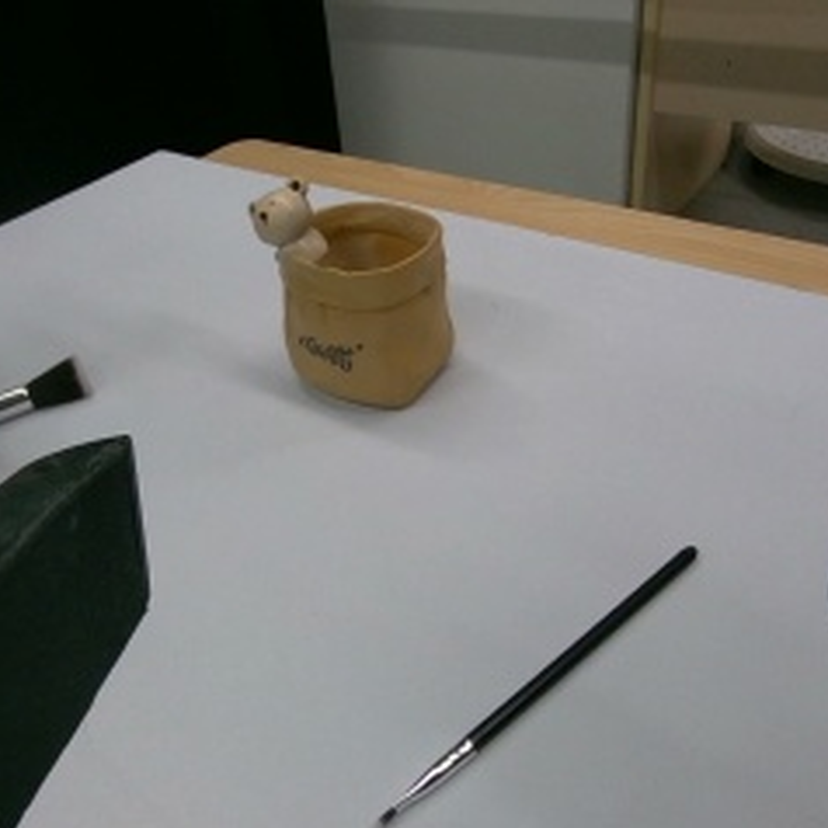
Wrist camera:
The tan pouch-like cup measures 7.4 cm across.
